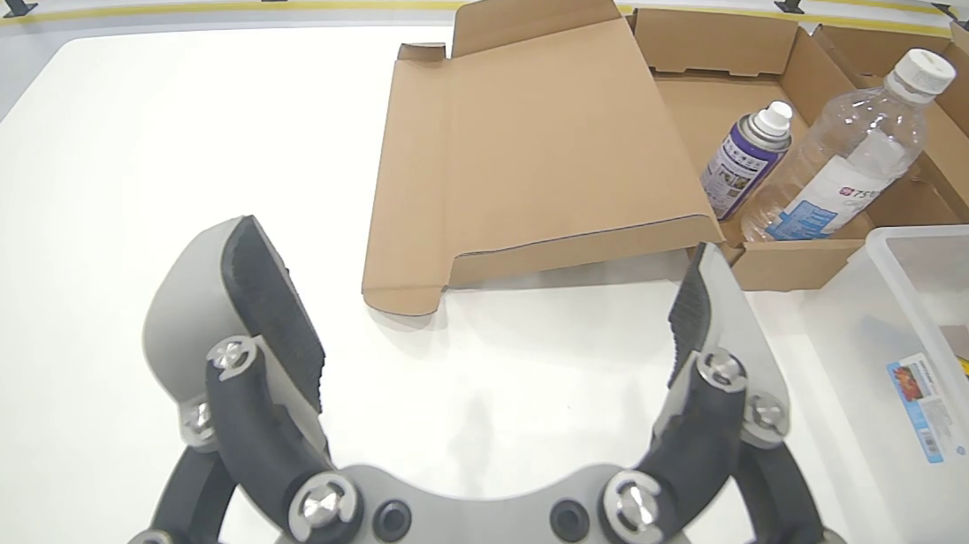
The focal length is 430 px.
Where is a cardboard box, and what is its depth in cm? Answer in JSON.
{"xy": [530, 150], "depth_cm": 38.3}
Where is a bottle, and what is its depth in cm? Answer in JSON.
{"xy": [864, 140], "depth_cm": 27.2}
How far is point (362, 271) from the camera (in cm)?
33.6
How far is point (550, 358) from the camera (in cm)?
30.6
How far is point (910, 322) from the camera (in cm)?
23.1
